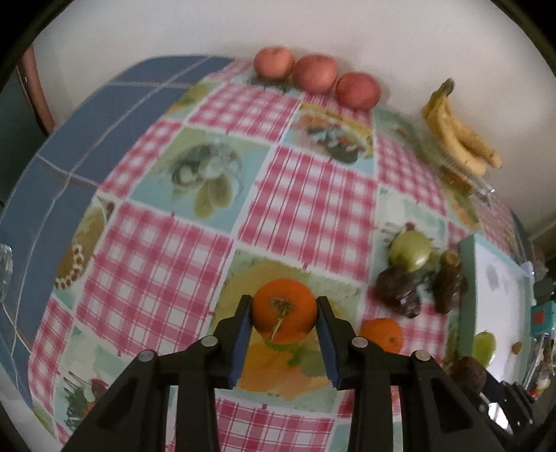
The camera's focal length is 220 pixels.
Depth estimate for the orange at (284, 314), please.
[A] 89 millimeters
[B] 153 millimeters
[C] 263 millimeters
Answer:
[A] 89 millimeters
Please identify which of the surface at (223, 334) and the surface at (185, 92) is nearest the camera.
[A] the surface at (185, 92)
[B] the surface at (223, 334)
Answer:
[B] the surface at (223, 334)
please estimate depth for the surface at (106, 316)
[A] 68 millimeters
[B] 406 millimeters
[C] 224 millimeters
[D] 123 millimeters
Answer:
[D] 123 millimeters
